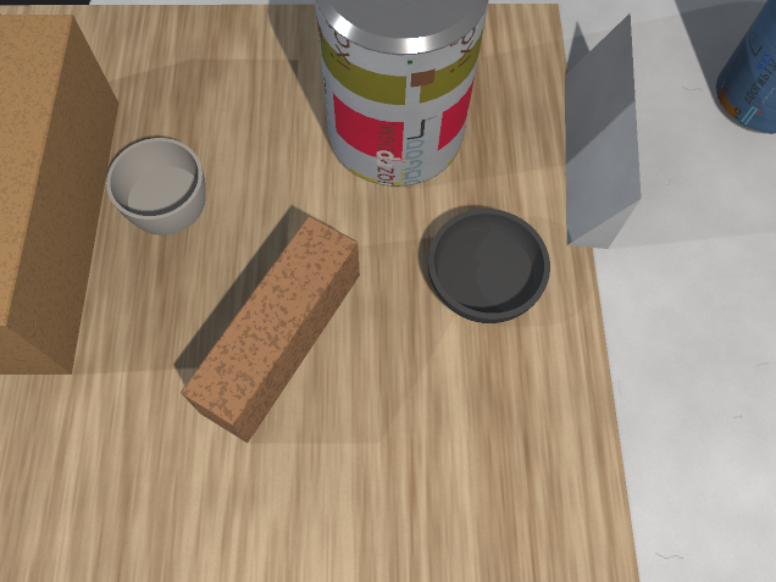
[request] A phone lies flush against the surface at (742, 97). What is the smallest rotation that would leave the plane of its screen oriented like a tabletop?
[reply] Roughly 90 deg.
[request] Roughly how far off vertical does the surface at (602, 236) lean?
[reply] Roughly 0 deg.
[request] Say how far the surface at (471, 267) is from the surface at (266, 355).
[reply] Roughly 11.8 cm.
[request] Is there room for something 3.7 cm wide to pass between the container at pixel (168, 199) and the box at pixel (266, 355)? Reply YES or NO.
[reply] YES.
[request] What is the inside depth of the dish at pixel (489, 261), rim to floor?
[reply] Roughly 1.3 cm.
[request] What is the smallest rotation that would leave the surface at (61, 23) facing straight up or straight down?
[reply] Roughly 1 deg.
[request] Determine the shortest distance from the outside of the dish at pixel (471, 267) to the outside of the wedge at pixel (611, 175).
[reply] Roughly 1.9 cm.
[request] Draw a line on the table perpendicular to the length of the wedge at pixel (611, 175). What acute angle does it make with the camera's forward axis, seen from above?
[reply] Roughly 85 deg.
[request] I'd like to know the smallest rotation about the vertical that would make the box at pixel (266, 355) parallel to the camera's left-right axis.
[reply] Roughly 59 deg.
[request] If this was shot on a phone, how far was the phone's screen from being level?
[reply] Roughly 23 deg.
